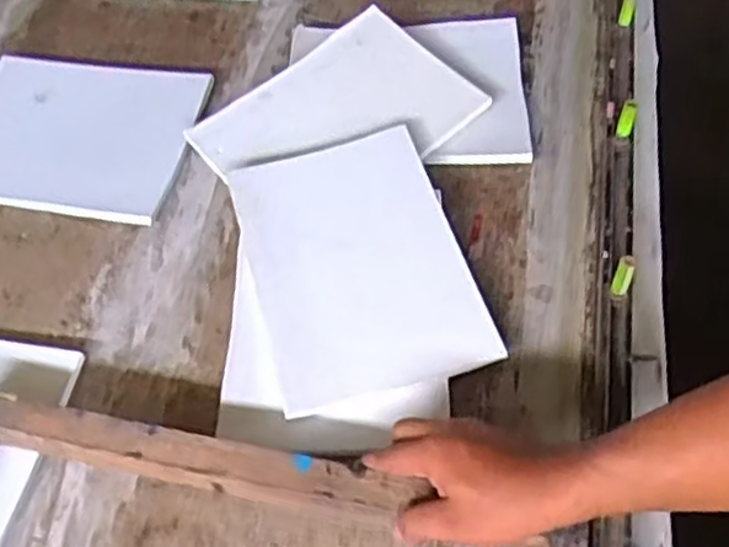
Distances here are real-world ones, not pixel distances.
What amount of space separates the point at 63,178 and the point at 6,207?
0.206ft

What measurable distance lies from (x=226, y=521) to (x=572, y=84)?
0.567m

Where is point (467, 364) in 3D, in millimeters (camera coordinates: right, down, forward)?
(86, 76, 681)

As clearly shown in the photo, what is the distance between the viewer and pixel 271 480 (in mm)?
602

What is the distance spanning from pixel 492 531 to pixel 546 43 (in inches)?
22.95

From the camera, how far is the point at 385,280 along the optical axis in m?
0.730

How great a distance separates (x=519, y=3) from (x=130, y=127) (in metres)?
0.484

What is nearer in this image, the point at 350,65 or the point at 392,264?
the point at 392,264

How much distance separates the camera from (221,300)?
29.61 inches

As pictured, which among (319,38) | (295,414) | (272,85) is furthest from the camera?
(319,38)

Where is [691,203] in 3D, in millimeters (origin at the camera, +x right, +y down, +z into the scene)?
(689, -149, 1716)

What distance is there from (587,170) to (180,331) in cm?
42.7

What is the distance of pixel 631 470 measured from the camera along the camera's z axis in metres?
0.496

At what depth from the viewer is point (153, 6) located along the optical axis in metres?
0.999

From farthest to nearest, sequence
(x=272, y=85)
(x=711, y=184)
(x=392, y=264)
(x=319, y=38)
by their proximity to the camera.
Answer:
(x=711, y=184), (x=319, y=38), (x=272, y=85), (x=392, y=264)

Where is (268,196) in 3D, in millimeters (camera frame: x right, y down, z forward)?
(-91, -74, 761)

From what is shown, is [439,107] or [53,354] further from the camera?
[439,107]

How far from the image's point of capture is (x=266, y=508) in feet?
2.067

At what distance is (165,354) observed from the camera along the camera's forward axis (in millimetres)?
719

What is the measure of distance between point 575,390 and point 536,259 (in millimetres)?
131

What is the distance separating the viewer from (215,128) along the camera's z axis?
32.01 inches

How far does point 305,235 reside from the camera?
75.0 cm

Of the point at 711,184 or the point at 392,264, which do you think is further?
the point at 711,184
